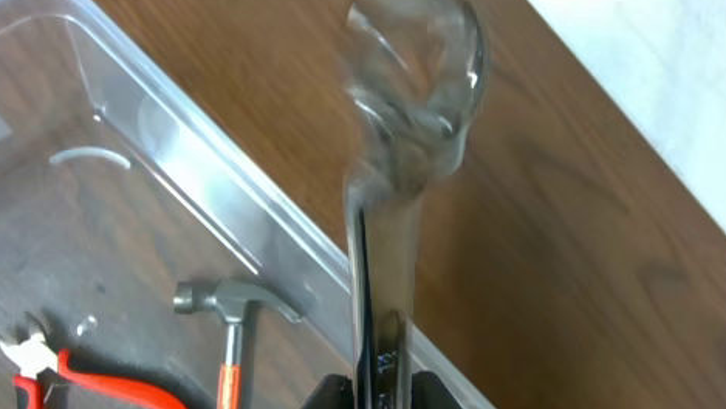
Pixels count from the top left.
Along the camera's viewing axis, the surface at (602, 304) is 36.2cm out.
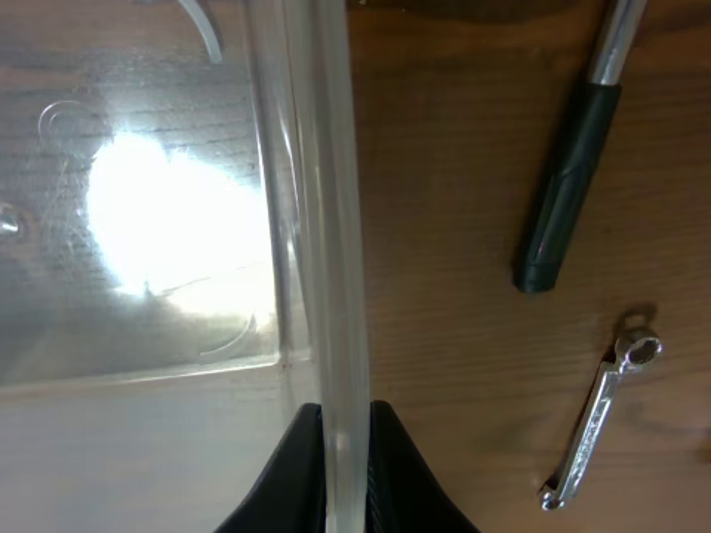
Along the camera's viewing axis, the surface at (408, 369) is 22.5cm out.
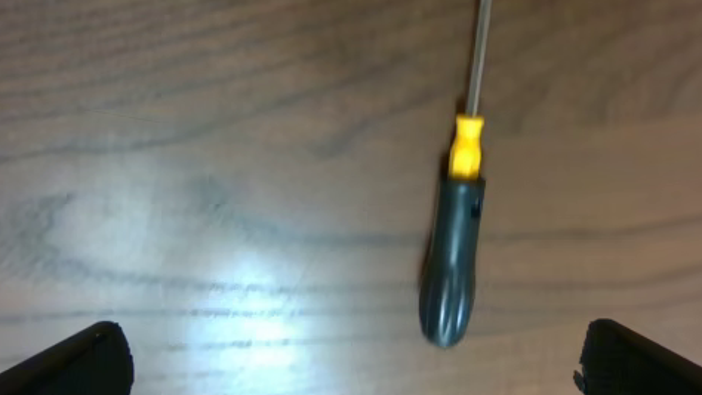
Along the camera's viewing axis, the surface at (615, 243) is 21.7cm out.
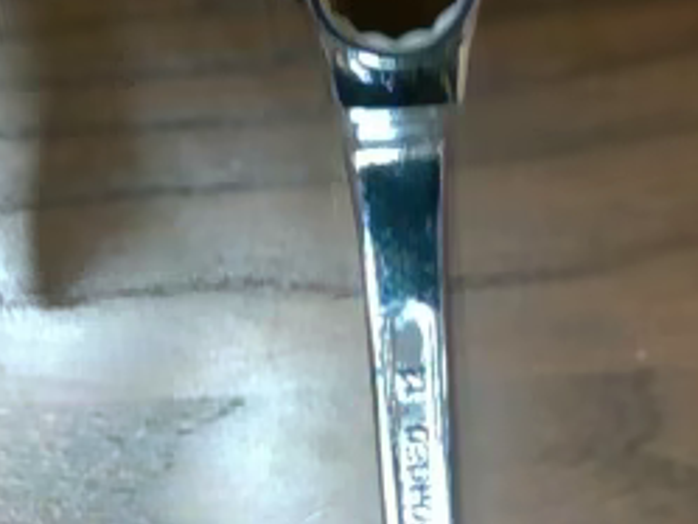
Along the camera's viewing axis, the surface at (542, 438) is 13.2cm out.
